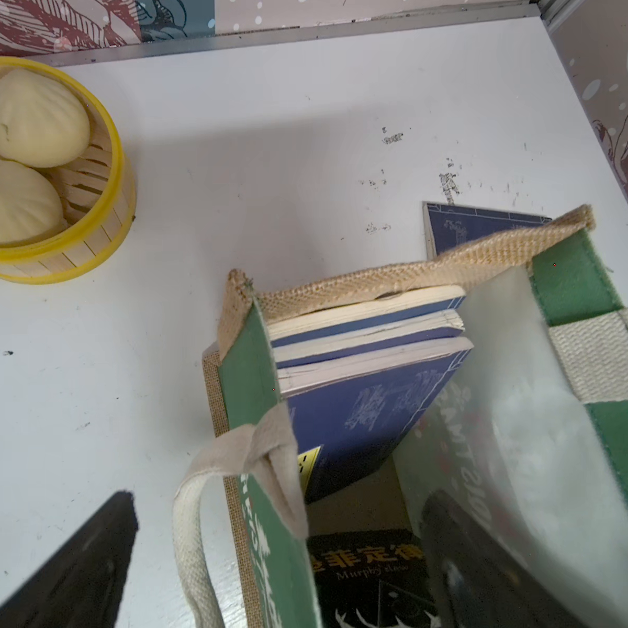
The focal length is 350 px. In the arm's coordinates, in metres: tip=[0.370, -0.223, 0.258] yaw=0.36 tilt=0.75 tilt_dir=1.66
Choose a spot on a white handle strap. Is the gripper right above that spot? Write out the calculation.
White handle strap: at (256, 450)
Spot straight below the gripper: (266, 494)
Error right in the image ≈ -0.002 m
Error up in the image ≈ 0.011 m
Image right, in the arm's axes = (cos(yaw), sin(yaw)) = (cos(0.36), sin(0.36)) = (0.936, 0.352)
Image up, in the arm's axes = (-sin(yaw), cos(yaw)) = (-0.352, 0.936)
Move = error right × image right + error up × image up = -0.002 × (0.936, 0.352) + 0.011 × (-0.352, 0.936) = (-0.006, 0.010) m
New position = tip + move = (0.370, -0.223) + (-0.006, 0.010) = (0.364, -0.213) m
Distance to move = √((-0.006)² + 0.010²) = 0.012 m
Lined up (within 0.02 m)? 0.012 < 0.02, so yes
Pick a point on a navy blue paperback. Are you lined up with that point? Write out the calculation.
Navy blue paperback: at (354, 417)
Spot straight below the gripper: (266, 494)
Error right in the image ≈ 0.082 m
Error up in the image ≈ 0.017 m
Image right, in the arm's axes = (cos(yaw), sin(yaw)) = (cos(0.36), sin(0.36)) = (0.936, 0.352)
Image up, in the arm's axes = (-sin(yaw), cos(yaw)) = (-0.352, 0.936)
Move = error right × image right + error up × image up = 0.082 × (0.936, 0.352) + 0.017 × (-0.352, 0.936) = (0.071, 0.045) m
New position = tip + move = (0.370, -0.223) + (0.071, 0.045) = (0.441, -0.178) m
Distance to move = √(0.071² + 0.045²) = 0.084 m
Lined up (within 0.02 m)? 0.084 ≥ 0.02, so no
